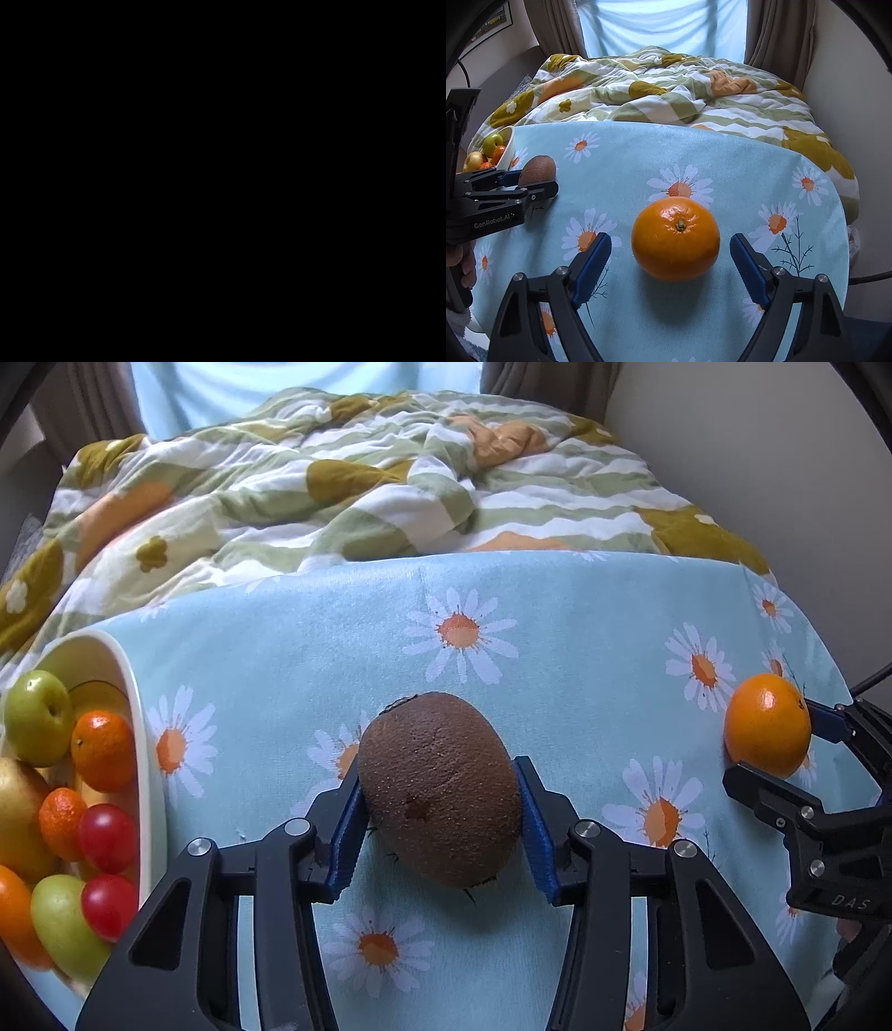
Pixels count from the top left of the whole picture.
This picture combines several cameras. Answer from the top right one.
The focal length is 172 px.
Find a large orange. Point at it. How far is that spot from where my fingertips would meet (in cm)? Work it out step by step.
Where the fingertips would meet: at (670, 237), depth: about 12.9 cm
Large orange: at (675, 237), depth: about 9.0 cm
Forward = object depth - fingertip depth = 9.0 - 12.9 = -3.9 cm
Right of the fingertips: about 0.2 cm
Down from the fingertips: about -1.1 cm
Total distance = sqrt(forward^2 + right^2 + down^2) = sqrt((-3.9)^2 + 0.2^2 + (-1.1)^2) = 4.1 cm
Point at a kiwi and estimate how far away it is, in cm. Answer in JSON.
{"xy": [538, 170], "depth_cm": 14.6}
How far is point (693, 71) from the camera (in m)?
0.646
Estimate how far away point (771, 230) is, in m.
0.134
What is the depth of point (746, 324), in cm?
9.5
